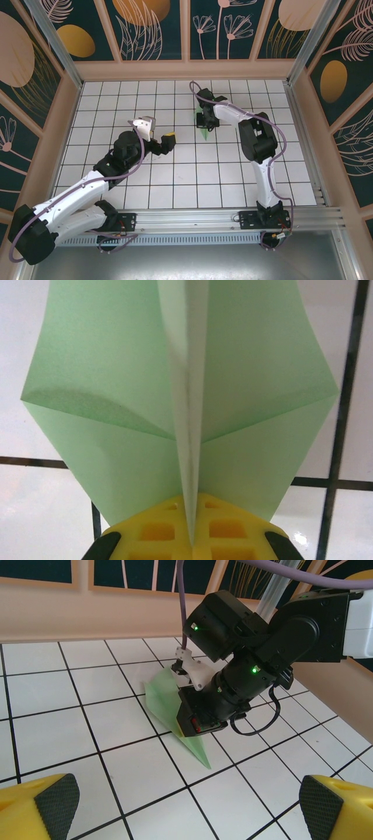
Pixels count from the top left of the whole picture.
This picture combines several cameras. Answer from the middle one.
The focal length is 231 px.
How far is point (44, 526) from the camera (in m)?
0.112
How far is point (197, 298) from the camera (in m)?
0.079
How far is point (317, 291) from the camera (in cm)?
7.7
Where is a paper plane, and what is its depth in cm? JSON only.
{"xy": [117, 455], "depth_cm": 9.0}
